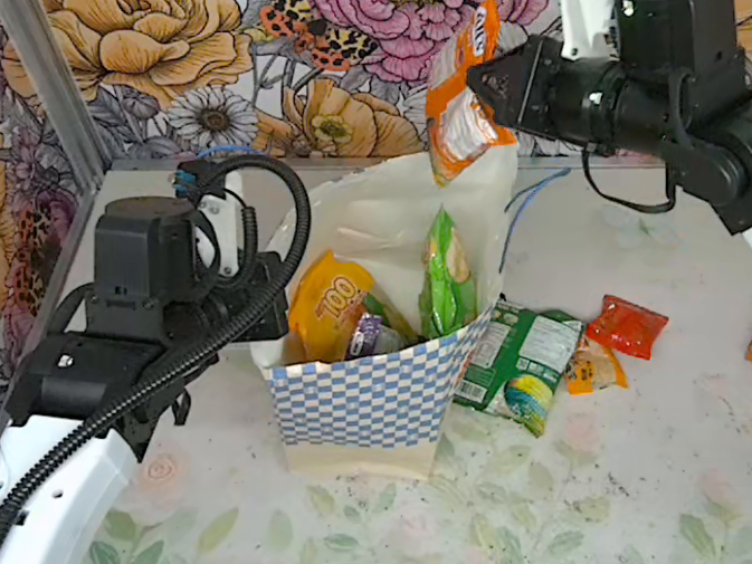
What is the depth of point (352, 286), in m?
0.955
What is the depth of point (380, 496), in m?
0.913
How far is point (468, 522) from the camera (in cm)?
89.8
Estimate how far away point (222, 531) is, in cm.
88.6
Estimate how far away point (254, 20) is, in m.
1.079
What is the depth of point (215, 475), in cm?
92.6
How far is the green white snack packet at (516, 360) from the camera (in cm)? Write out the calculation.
Physical size ~ 13.4 cm
Edges: (494, 411), (539, 308)
Size in pixels = sqrt((539 - 494)**2 + (411 - 308)**2) = 112 px
Focal length ~ 850 px
Depth = focal length * physical size / size in pixels = 850 * 13.4 / 112 = 101.7 cm
